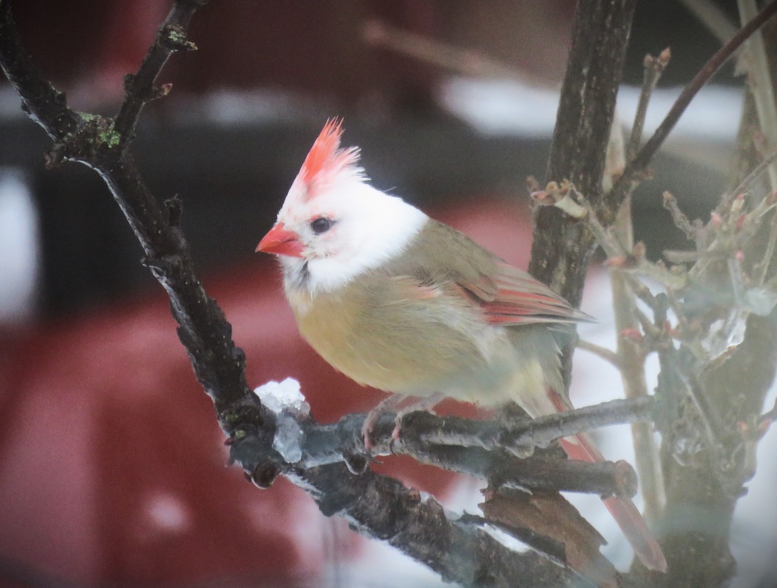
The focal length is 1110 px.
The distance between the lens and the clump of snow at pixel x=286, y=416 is 0.399 m.
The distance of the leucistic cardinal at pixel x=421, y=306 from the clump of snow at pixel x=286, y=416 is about 0.063 m.
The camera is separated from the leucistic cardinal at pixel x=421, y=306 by 0.407 m.
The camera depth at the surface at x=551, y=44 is 0.412 m.
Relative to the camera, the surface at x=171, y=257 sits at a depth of 0.359 m.
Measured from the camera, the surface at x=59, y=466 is 0.452 m away.
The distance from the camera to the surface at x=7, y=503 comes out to 0.439 m.
